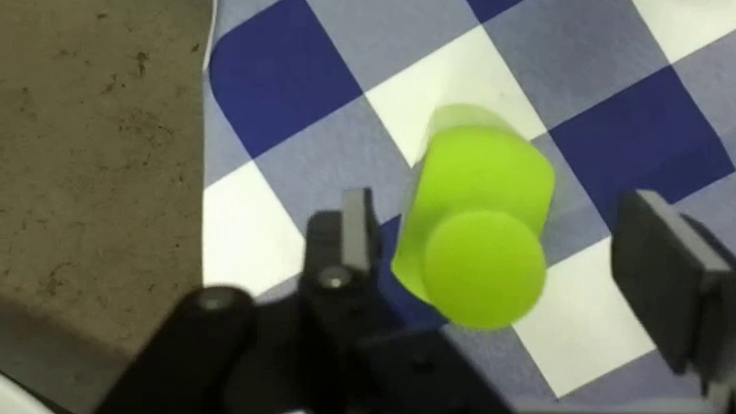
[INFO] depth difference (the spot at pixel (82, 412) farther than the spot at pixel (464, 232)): 101.8 cm
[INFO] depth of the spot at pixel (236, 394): 10.8 cm
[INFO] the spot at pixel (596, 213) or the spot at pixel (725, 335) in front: The spot at pixel (725, 335)
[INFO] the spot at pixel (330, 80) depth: 24.5 cm
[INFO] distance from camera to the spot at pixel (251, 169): 25.3 cm
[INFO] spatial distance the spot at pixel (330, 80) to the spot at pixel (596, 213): 9.7 cm
